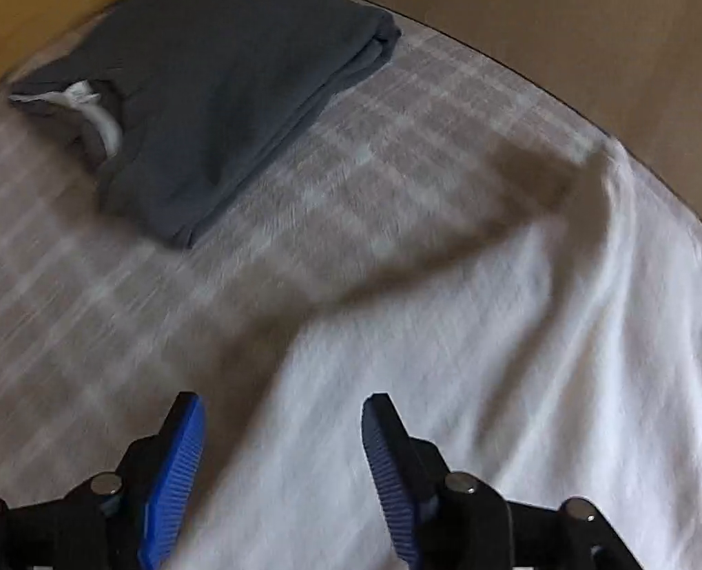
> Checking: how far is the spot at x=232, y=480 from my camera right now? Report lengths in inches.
~5.9 in
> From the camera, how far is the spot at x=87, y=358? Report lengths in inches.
~6.6 in
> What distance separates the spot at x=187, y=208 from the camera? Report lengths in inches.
~7.5 in
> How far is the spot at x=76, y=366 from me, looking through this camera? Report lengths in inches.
~6.5 in
